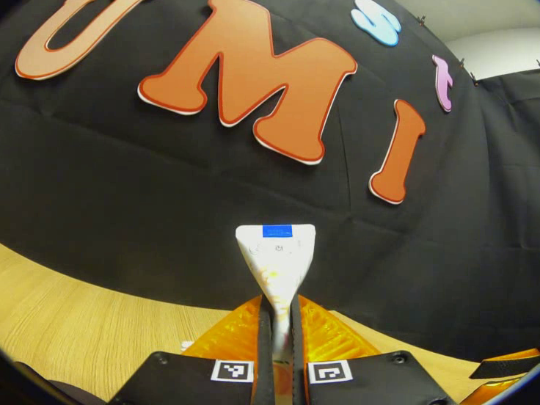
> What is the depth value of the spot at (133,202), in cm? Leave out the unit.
34.4
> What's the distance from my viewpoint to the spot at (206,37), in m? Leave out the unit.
0.313
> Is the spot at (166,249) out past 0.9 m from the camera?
no
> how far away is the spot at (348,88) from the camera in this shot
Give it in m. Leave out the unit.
0.457
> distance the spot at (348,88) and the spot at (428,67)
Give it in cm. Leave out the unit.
44.9
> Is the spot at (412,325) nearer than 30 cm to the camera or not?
no
